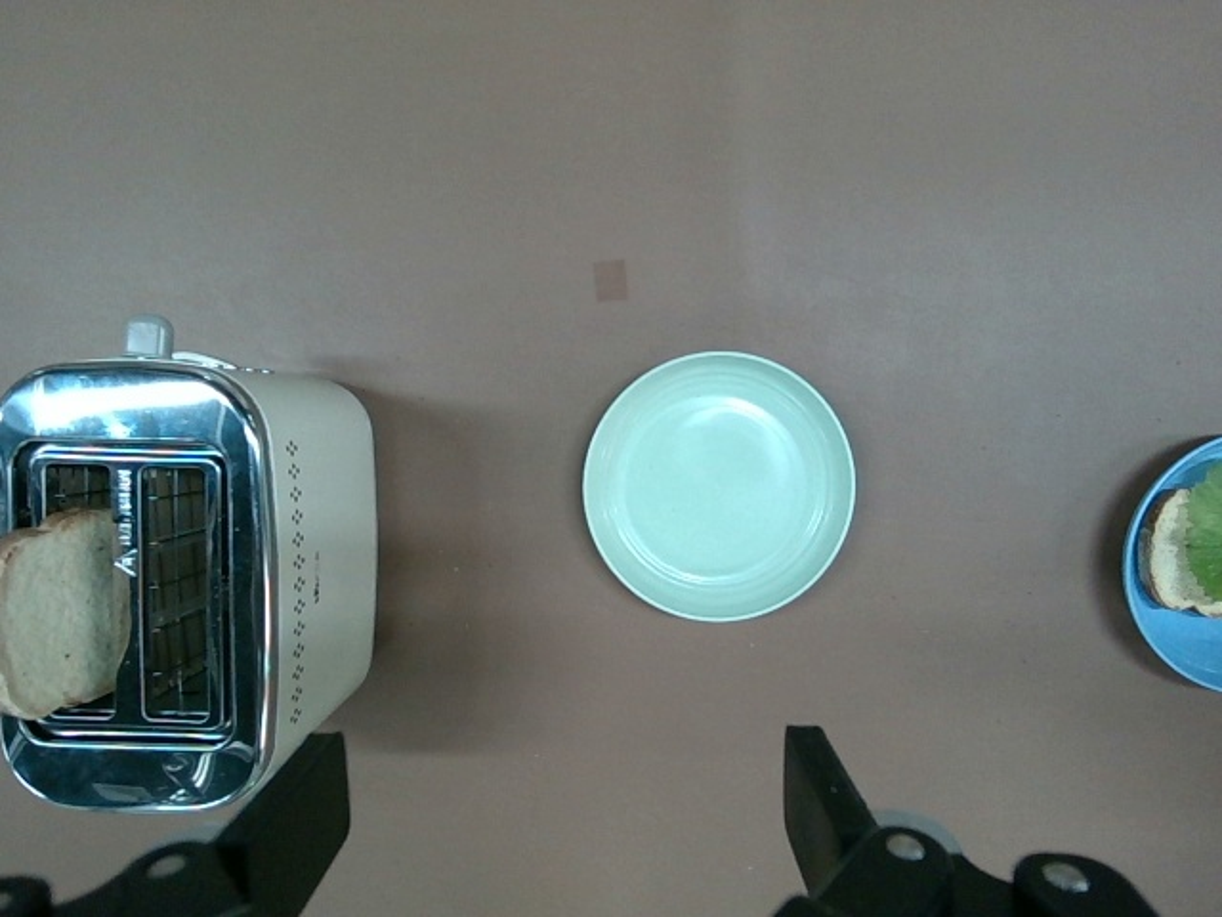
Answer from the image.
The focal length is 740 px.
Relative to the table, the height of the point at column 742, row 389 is 0.015 meters.
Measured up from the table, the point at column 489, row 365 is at 0.000 meters.
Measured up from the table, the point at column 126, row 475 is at 0.182 meters.
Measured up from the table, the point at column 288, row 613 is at 0.159 meters.
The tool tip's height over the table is 0.404 meters.
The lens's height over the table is 0.564 meters.
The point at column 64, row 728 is 0.184 meters above the table.
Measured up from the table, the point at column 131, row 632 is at 0.177 meters.
